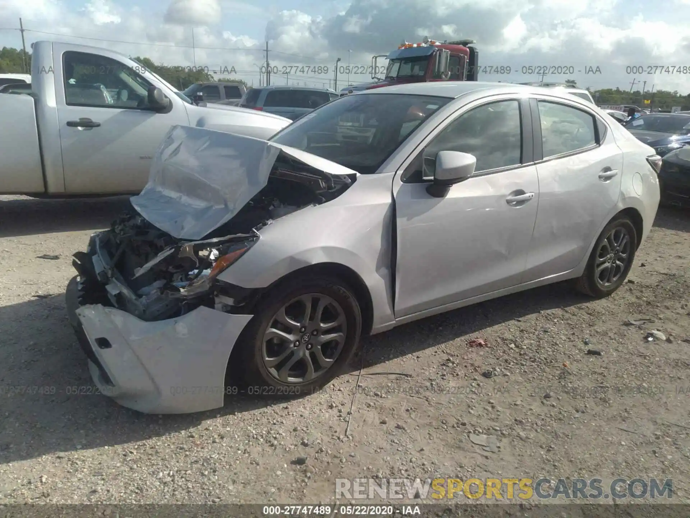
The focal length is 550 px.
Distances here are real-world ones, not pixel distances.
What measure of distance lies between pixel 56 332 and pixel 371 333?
2159mm

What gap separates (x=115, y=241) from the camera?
3547mm

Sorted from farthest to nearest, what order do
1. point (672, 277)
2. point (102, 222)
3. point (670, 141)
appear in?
point (670, 141) → point (102, 222) → point (672, 277)

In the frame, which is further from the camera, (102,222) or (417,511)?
(102,222)

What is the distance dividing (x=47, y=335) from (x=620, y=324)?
4231mm

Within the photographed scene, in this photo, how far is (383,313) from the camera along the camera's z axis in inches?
130

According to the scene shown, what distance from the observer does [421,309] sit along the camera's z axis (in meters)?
3.50

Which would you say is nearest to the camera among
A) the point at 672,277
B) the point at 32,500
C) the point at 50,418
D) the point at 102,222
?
the point at 32,500

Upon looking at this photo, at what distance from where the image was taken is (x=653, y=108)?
152 ft

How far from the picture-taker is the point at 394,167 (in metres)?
3.30

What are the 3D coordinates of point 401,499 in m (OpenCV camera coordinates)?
(0.25, 1.06, 2.42)

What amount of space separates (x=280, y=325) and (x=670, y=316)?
11.3 feet

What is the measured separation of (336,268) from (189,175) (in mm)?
1189

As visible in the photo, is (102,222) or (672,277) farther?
(102,222)

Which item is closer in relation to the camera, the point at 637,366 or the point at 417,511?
the point at 417,511

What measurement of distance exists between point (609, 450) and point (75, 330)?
2.87 m

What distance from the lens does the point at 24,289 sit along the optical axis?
14.7 ft

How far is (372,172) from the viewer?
129 inches

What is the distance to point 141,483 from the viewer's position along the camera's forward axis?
2438mm

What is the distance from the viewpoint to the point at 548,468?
266cm

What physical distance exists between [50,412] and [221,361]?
100 centimetres

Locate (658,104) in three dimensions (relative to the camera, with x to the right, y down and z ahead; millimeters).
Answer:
(27811, -13643, 48688)

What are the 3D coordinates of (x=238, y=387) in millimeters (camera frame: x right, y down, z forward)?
(-590, 712, 3053)
